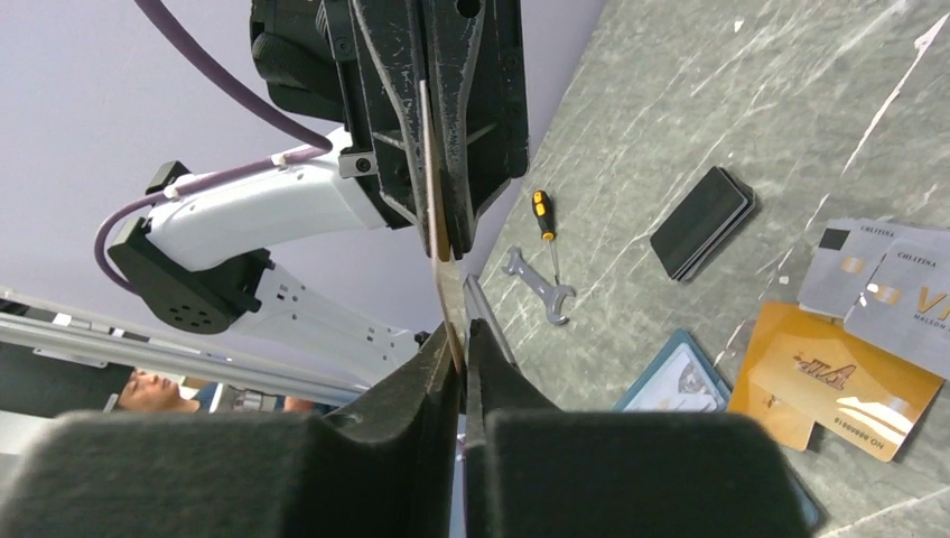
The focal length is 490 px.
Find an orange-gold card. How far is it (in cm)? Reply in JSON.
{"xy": [859, 389], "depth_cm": 26.0}
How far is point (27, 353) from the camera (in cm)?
85.5
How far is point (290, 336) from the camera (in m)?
0.476
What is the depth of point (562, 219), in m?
0.639
